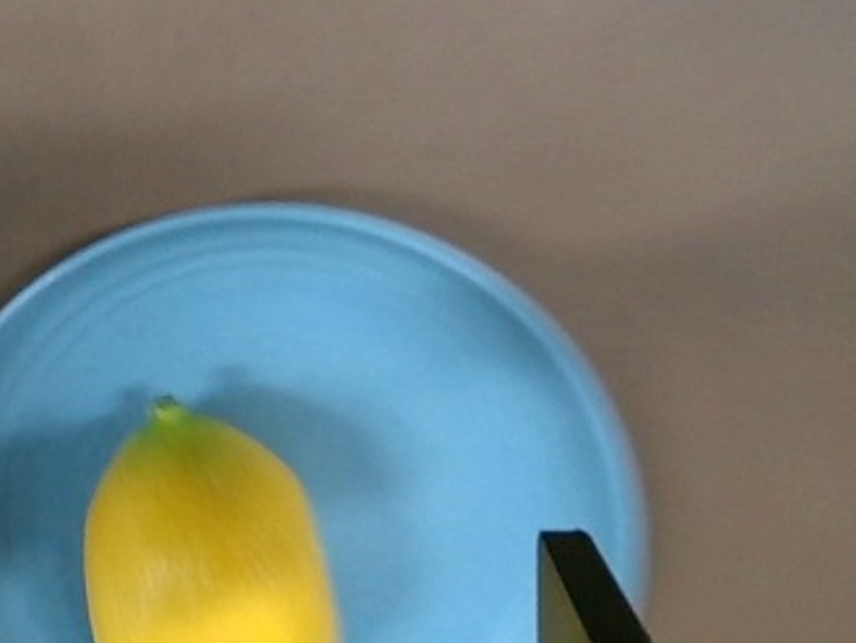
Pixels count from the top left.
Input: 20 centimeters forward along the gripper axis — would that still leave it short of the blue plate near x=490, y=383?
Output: no
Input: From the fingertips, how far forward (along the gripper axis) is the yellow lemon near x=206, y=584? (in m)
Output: 0.067 meters
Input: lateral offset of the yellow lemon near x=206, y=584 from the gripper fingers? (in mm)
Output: left by 13 millimeters
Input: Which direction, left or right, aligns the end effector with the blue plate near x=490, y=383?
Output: right
